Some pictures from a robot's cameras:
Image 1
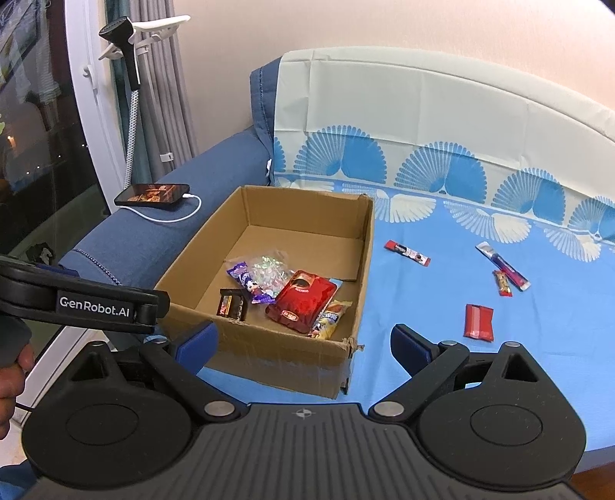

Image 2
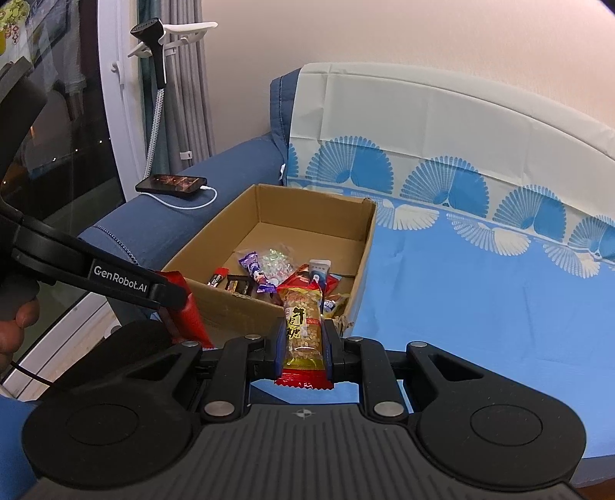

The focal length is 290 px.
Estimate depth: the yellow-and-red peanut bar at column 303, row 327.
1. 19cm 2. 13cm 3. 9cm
2
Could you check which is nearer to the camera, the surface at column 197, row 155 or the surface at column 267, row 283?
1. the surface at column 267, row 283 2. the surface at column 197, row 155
1
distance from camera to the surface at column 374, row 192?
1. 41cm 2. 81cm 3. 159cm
2
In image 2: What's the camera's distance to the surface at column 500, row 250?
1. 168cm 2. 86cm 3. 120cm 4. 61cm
4
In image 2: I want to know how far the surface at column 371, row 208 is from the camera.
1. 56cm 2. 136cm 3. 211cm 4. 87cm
1
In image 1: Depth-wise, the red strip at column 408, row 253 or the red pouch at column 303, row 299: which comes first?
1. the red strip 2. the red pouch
2
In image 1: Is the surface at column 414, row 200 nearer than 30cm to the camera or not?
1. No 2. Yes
1
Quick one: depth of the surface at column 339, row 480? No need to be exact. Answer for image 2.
4cm.
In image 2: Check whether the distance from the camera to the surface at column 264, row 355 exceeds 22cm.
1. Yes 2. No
2
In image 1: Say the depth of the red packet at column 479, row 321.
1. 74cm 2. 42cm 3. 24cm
2
